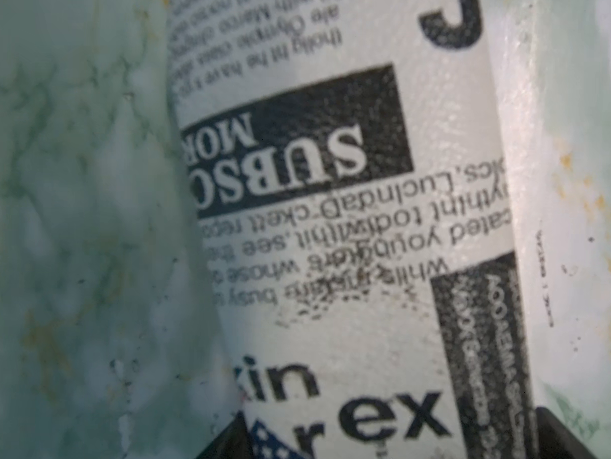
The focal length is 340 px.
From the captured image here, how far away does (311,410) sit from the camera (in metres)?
0.071

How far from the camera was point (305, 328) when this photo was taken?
0.225 ft

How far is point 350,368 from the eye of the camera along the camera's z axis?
0.066m

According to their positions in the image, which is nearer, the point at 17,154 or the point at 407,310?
the point at 407,310

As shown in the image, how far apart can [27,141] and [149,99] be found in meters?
0.031

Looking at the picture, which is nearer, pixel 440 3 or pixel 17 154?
pixel 440 3

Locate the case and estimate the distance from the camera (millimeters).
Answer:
(351, 210), 62 millimeters

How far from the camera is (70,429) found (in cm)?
11.1

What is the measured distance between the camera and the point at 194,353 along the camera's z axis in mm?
104

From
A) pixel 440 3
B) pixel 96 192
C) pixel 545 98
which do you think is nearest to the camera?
pixel 440 3

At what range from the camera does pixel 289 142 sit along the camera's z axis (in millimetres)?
64

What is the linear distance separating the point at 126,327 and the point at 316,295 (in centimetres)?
6.3

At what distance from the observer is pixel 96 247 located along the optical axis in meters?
0.104

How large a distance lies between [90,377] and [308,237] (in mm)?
80

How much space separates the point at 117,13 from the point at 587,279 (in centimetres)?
14.2

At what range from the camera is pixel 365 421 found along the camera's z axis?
0.221 ft

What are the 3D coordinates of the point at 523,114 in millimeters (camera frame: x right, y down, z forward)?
(60, -30, 83)

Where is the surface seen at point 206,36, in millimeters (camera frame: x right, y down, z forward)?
(-18, -34, 72)
